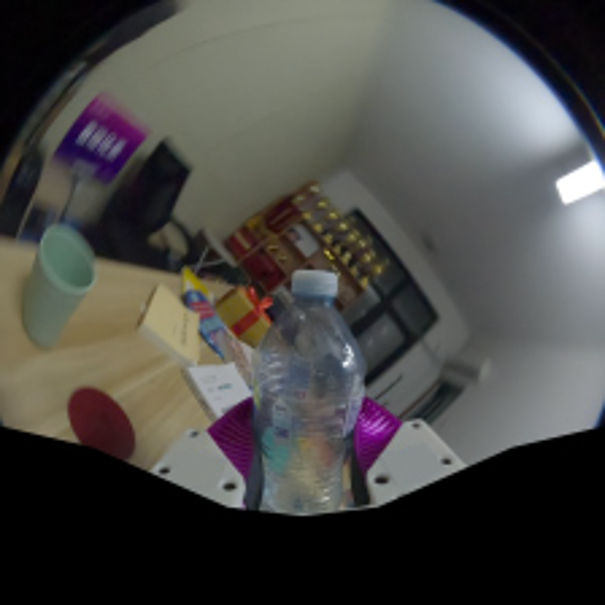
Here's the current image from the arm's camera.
Operator: need distance point x=214, y=365 to point x=206, y=185
(in metres)
Robot: 2.02 m
Operator: i need the depth for point x=409, y=287
(in metres)
Robot: 3.65 m
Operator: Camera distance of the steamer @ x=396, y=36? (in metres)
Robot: I can't spot any steamer.
Operator: Do you have the wooden table in sight?
Robot: Yes
